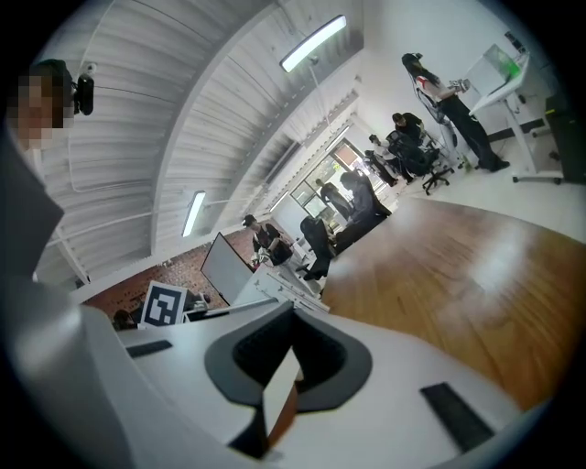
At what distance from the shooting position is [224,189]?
3142 mm

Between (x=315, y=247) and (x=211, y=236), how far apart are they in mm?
3396

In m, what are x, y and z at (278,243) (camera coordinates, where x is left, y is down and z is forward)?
(0.216, 0.178, 2.229)

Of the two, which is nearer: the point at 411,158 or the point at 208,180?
the point at 411,158

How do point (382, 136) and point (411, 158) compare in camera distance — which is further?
point (382, 136)

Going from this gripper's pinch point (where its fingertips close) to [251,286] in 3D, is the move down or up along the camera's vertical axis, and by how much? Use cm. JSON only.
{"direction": "down", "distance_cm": 3.9}

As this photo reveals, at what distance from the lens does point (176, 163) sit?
1619mm

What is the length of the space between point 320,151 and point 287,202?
215.1 cm

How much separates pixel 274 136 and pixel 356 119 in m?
3.917

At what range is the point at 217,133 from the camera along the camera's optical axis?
5.816 ft

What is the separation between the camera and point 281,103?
2121 mm

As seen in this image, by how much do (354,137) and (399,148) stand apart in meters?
3.415

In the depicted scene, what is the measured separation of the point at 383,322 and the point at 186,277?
11.783 feet

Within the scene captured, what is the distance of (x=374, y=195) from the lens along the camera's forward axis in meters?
1.522

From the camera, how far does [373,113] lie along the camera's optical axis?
10.641ft

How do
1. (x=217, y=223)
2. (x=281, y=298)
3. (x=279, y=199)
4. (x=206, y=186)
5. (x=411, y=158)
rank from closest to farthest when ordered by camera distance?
(x=281, y=298)
(x=411, y=158)
(x=206, y=186)
(x=217, y=223)
(x=279, y=199)

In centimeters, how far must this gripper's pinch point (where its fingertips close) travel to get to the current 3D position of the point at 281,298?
12.2

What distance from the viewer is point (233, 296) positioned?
217.1cm

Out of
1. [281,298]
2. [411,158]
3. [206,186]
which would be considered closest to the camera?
[281,298]

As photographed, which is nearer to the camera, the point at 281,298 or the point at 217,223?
the point at 281,298

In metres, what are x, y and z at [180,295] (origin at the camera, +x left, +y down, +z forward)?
(0.145, 0.082, 0.143)

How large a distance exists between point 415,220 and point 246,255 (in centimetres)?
402.6

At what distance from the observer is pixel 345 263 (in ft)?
2.174

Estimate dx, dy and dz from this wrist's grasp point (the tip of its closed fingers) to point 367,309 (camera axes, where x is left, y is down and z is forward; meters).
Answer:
(-0.207, 0.151, 0.207)

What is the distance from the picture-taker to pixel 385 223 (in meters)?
0.649

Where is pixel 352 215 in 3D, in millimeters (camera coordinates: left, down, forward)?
(-835, -227, 1802)

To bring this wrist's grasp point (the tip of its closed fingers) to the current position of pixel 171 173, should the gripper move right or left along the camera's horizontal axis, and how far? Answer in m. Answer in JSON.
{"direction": "left", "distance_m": 1.891}
